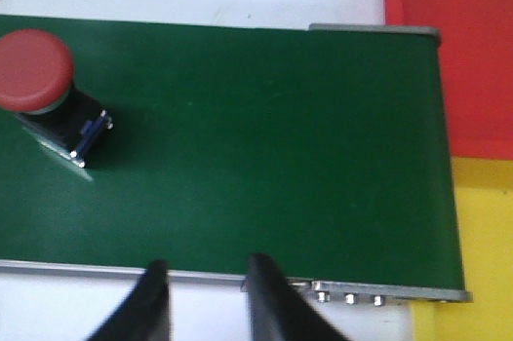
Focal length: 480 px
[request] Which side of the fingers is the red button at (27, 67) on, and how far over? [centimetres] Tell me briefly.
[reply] Around 7.2 cm to the left.
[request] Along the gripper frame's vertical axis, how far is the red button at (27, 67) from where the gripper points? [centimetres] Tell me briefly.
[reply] Just 4.0 cm up.
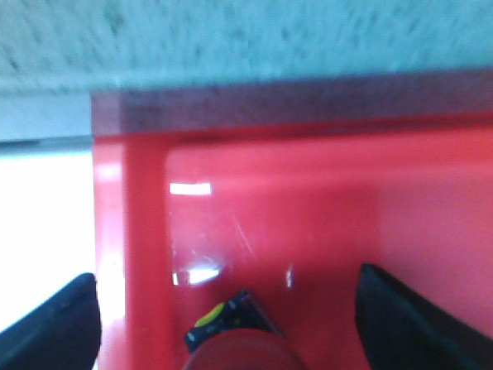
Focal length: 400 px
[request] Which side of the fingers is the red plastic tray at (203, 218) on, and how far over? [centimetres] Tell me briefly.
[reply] Around 1.2 cm to the left.
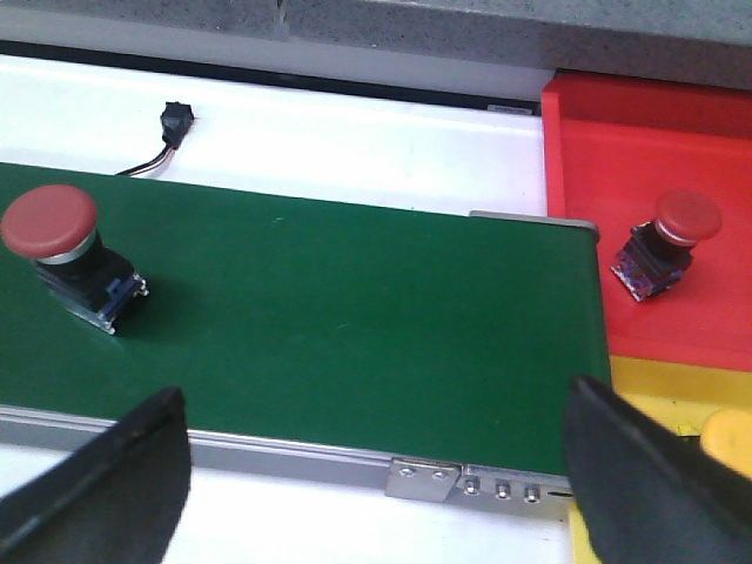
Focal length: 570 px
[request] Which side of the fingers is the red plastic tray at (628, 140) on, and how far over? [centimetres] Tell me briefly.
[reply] Around 20.9 cm to the right.
